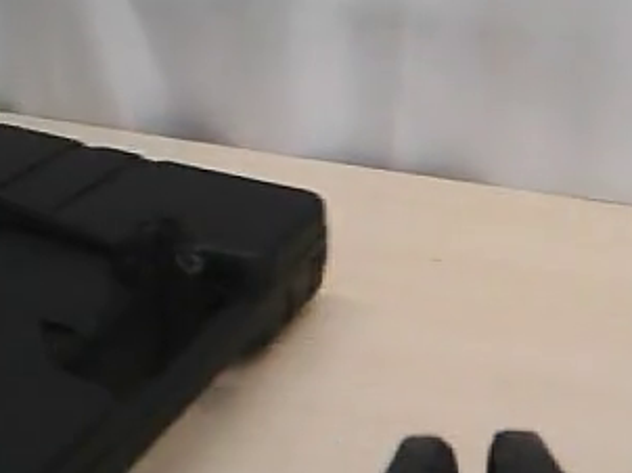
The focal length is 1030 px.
Using depth, how far is the spot at (446, 430) from the spot at (74, 348) in mm?
=> The segment joining the spot at (446, 430) and the spot at (74, 348) has a length of 166 millimetres.
Using depth, how far is the spot at (252, 444) from the spot at (189, 151) in mm?
=> The segment joining the spot at (252, 444) and the spot at (189, 151) has a length of 341 millimetres.
Using depth, how far is the spot at (63, 379) from the spot at (584, 338) in mm?
=> The segment joining the spot at (63, 379) and the spot at (584, 338) has a length of 276 millimetres.
So how far away from us is the spot at (252, 444) in this picture in mm?
=> The estimated depth of the spot at (252, 444) from the camera is 454 millimetres.
Compute the depth of the spot at (189, 151) in camera coordinates. Give it in mm.
=> Seen from the camera, the spot at (189, 151) lies at a depth of 754 millimetres.
Report the depth value at the spot at (446, 430). Give it in mm.
=> The camera sees the spot at (446, 430) at a depth of 464 millimetres.
